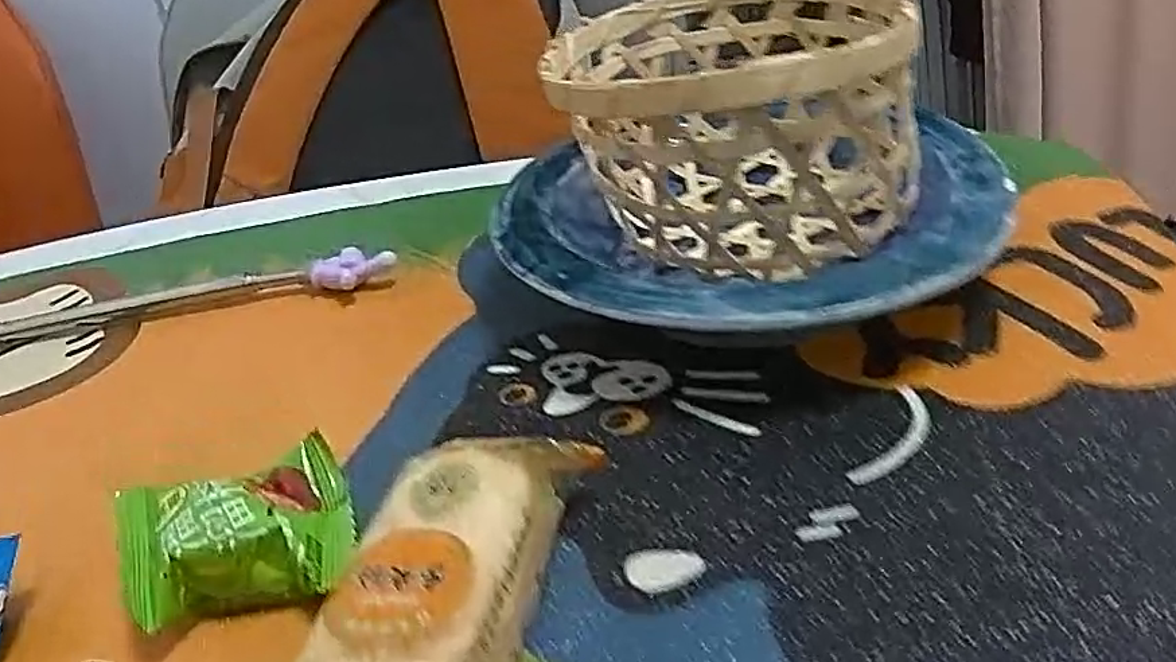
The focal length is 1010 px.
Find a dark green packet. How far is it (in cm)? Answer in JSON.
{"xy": [272, 538], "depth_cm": 23.0}
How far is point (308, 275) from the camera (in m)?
0.367
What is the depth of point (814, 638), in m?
0.194
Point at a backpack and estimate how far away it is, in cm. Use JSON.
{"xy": [398, 58], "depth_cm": 67.0}
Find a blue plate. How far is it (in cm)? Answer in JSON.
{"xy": [556, 234], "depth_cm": 29.7}
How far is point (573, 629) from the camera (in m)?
0.214
